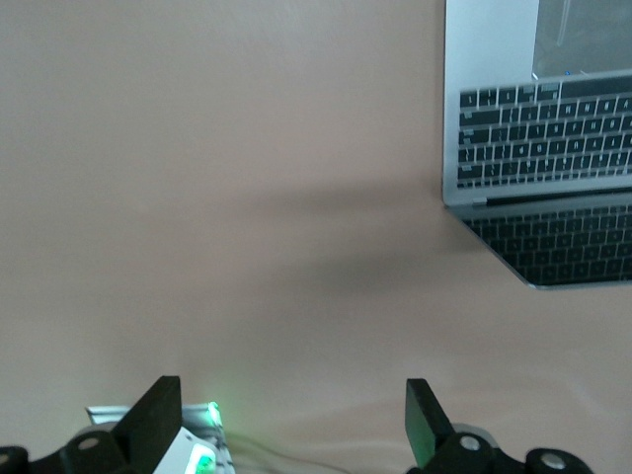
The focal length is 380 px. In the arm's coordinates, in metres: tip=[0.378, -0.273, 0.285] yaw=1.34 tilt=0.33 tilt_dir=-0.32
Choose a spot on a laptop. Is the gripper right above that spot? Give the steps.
Laptop: pixel (538, 71)
Where the gripper would land: (316, 192)
Error right in the picture ≈ 0.219 m
Error up in the picture ≈ 0.121 m
Picture right, in the arm's axes = (cos(yaw), sin(yaw)) = (cos(1.34), sin(1.34)) = (0.229, 0.973)
Picture up, in the arm's axes = (-sin(yaw), cos(yaw)) = (-0.973, 0.229)
Move = error right * picture right + error up * picture up = 0.219 * (0.229, 0.973) + 0.121 * (-0.973, 0.229) = (-0.068, 0.241) m
Goal = tip + move = (0.378, -0.273) + (-0.068, 0.241) = (0.310, -0.032) m
Distance to move = sqrt((-0.068)^2 + 0.241^2) = 0.250 m
Lined up (within 0.02 m)? 0.250 >= 0.02, so no
